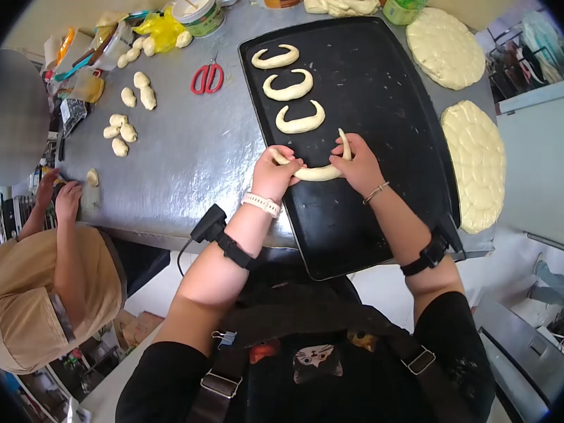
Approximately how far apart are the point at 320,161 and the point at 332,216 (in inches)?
4.73

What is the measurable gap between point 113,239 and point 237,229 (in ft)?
1.74

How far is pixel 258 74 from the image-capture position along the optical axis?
0.43 m

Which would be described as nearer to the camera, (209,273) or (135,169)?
(209,273)

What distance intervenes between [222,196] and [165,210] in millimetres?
176

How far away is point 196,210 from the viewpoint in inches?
20.11

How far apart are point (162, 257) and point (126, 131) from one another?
51.9 centimetres

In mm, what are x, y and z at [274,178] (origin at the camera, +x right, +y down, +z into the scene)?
(-12, -54, 353)

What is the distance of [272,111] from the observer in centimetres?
44.1

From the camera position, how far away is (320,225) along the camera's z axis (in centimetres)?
45.5

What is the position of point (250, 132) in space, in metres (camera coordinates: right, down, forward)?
(-0.070, -0.177, 0.461)

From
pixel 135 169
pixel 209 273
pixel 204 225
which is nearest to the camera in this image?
pixel 209 273

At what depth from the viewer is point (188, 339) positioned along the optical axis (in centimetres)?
24.1

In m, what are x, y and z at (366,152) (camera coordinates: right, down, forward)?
(0.146, -0.102, 0.348)

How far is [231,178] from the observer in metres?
0.49

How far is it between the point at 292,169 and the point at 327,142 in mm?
135

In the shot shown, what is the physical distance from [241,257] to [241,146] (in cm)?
26.2

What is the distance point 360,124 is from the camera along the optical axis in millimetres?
433

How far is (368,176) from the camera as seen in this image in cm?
34.4

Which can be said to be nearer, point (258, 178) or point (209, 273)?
point (209, 273)

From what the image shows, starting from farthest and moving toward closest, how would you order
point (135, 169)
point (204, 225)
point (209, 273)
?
point (135, 169)
point (204, 225)
point (209, 273)

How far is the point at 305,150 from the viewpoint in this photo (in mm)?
451

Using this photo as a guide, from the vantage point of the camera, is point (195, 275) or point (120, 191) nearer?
point (195, 275)
